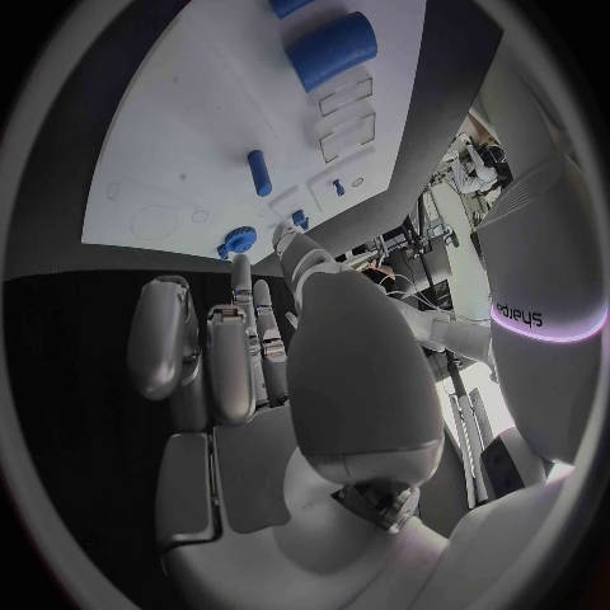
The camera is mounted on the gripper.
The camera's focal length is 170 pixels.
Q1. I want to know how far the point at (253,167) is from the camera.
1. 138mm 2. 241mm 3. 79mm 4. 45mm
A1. 1.

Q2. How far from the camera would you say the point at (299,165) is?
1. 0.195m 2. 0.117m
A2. 1.

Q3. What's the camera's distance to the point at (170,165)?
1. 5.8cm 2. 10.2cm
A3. 2.

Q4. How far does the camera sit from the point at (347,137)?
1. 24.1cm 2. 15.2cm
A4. 2.

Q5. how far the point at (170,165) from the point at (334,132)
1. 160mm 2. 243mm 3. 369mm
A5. 1.

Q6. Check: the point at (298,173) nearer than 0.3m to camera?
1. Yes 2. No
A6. 1.

